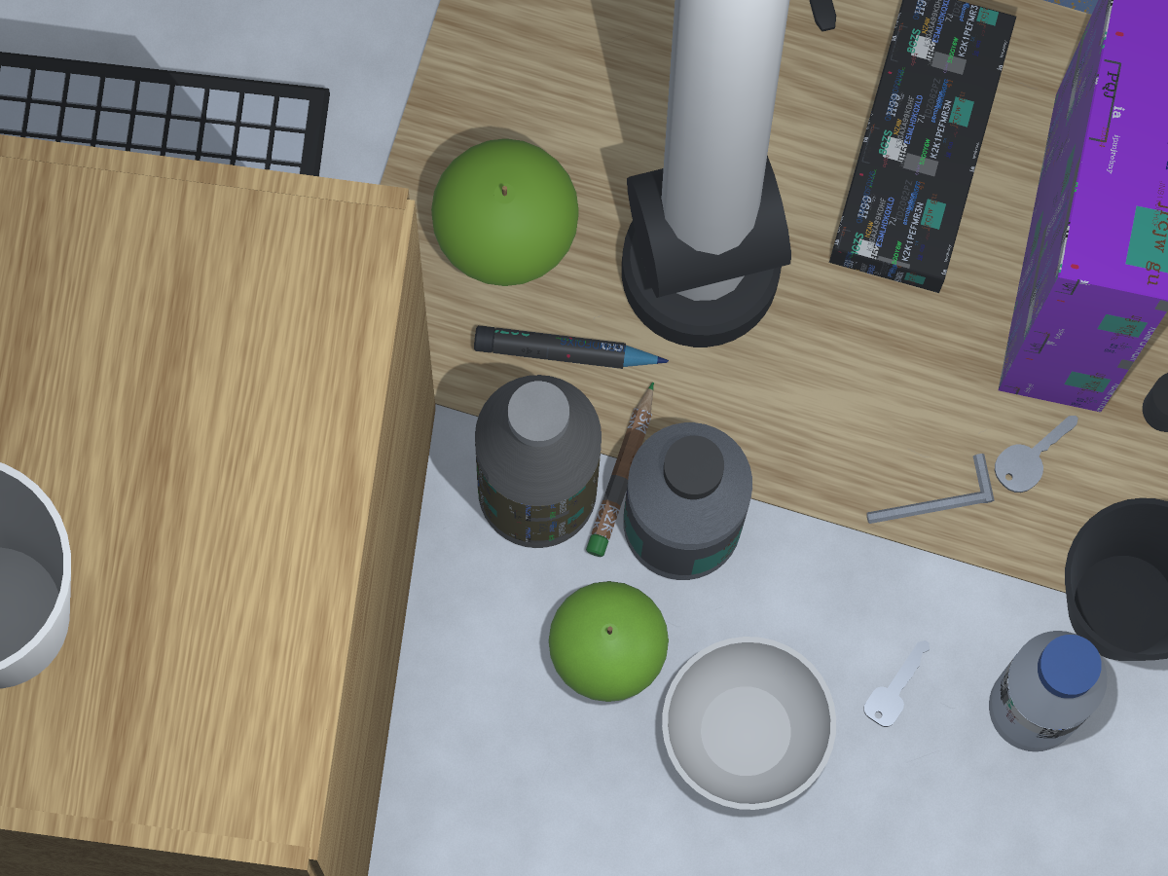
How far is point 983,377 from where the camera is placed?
2.055m

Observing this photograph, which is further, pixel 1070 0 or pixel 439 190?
pixel 1070 0

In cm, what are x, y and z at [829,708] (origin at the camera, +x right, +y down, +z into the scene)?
(12.8, 14.0, 198.2)

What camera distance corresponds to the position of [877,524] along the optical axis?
6.681ft

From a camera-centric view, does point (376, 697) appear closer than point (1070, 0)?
Yes

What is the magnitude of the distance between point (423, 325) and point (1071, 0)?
1.300 m

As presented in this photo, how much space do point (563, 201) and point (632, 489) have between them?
17.2 cm

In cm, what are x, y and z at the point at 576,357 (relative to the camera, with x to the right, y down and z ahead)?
(-0.4, -4.3, 204.2)

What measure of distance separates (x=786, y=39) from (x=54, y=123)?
40.1 centimetres

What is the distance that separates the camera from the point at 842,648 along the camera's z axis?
2.024 metres

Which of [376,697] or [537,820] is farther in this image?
[537,820]

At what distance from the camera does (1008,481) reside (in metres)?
2.039

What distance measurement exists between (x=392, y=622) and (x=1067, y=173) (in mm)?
404

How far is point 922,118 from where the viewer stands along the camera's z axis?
2056mm

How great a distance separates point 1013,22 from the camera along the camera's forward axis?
6.786 feet

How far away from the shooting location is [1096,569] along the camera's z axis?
6.656 ft

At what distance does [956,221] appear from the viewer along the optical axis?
204.4cm
